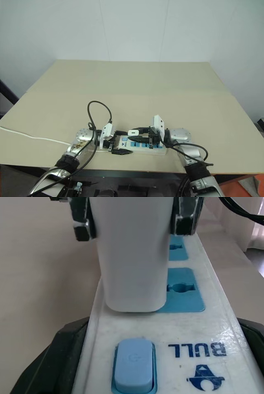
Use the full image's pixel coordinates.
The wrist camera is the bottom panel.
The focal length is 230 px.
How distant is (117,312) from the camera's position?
9.0 centimetres

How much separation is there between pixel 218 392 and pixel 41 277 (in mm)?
147

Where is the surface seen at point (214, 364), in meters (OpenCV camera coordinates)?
(0.026, 0.022, 0.070)

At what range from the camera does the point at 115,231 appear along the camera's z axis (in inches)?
2.69

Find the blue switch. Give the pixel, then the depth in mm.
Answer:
[133, 366], 68 mm

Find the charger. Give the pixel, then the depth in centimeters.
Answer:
(130,243), 7.1 centimeters

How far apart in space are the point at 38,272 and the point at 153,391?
14.3cm

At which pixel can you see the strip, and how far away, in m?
[196,360], 0.072 m

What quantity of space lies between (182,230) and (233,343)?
0.134ft

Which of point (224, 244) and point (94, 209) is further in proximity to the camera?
point (224, 244)

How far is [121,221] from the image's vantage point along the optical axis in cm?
6.7

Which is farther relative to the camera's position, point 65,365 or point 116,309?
point 116,309

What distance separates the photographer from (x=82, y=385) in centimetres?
6.8

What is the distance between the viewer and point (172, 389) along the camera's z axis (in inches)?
2.58

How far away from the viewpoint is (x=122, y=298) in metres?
0.086

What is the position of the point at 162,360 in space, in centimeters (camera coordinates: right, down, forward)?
(1.0, 2.1, 7.3)

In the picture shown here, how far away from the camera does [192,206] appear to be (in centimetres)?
6.8

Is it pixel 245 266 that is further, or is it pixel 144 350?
pixel 245 266

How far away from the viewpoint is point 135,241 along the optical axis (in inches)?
2.77
